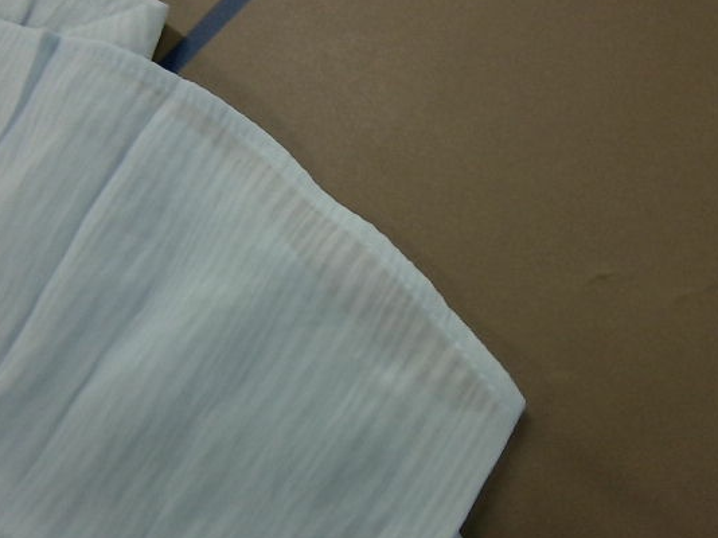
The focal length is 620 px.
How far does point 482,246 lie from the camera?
18.1cm

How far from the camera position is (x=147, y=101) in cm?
21.3

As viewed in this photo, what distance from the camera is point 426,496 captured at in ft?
0.53

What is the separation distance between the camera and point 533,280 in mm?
174

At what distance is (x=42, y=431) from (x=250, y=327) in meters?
0.07

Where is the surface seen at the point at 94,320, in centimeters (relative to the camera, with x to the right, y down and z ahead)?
(-8.3, 1.6, 19.4)

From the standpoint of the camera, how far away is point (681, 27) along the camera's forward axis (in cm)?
18.6

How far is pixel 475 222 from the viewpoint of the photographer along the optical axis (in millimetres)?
183

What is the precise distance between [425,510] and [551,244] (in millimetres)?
81

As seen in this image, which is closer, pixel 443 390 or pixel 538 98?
pixel 443 390

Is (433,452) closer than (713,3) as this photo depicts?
Yes

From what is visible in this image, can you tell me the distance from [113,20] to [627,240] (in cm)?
19.5

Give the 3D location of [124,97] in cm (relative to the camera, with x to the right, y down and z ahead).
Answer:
(-8.1, -5.9, 21.5)

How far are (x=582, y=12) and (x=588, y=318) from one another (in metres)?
0.10

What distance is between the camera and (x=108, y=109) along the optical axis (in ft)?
0.71

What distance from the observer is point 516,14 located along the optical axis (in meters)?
0.20

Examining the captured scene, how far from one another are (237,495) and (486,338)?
0.267 feet

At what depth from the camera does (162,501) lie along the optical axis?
17.5 centimetres

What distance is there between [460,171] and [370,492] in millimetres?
96

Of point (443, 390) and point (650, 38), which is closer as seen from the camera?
point (443, 390)

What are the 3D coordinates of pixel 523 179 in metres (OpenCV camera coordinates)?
(0.049, -0.026, 0.184)
